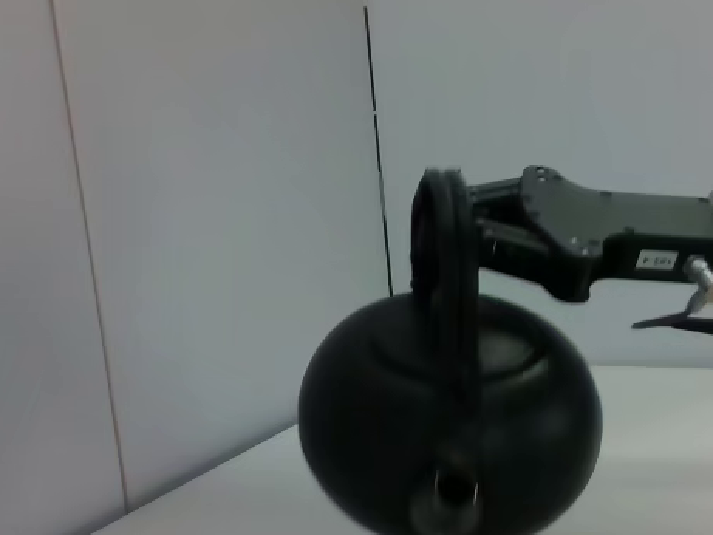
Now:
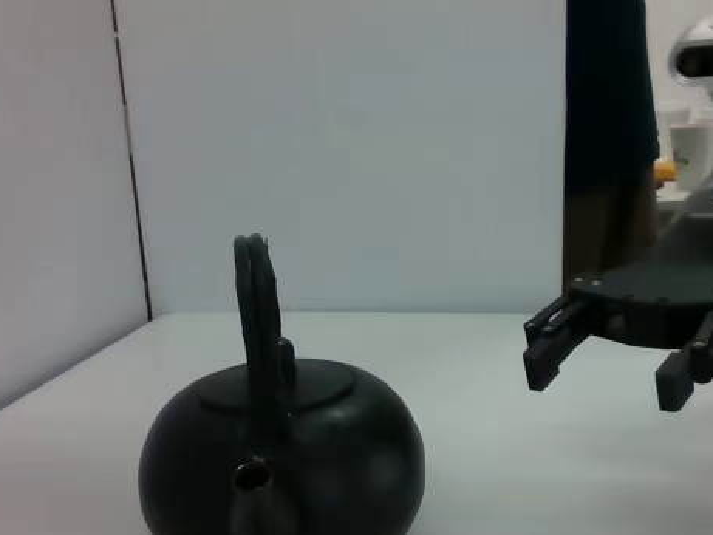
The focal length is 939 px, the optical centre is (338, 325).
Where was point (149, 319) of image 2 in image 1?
hidden
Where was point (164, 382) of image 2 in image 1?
hidden
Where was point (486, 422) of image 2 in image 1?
out of view
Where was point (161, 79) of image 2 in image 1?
[414, 148]
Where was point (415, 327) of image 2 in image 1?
[659, 379]
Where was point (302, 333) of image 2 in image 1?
hidden
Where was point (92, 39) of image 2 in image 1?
[354, 115]
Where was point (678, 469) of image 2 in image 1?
out of view
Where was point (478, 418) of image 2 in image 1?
out of view
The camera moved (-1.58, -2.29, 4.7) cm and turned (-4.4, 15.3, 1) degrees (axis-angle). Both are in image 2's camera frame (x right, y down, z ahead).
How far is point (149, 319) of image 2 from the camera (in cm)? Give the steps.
In image 1: hidden, so can't triangulate
Estimated depth ≈ 93.9 cm
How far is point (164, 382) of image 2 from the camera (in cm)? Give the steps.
In image 1: hidden, so can't triangulate
Estimated depth ≈ 73.4 cm
